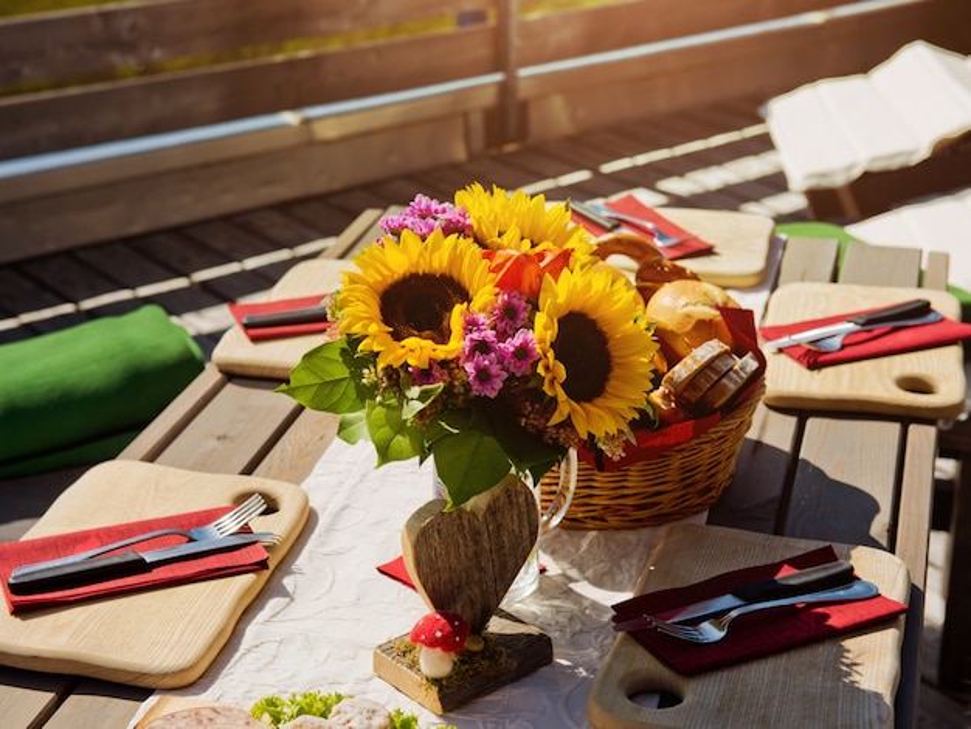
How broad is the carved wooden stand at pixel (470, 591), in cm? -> About 10.8cm across.
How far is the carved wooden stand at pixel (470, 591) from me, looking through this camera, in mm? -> Roughly 1427mm from the viewpoint.
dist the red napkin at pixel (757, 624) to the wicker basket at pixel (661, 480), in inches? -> The distance is about 6.8in.
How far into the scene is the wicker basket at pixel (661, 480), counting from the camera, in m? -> Its depth is about 1.578m.
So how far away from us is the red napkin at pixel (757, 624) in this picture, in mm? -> It's roughly 1448mm from the lens.
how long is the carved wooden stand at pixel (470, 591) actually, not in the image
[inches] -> close to 6.4in
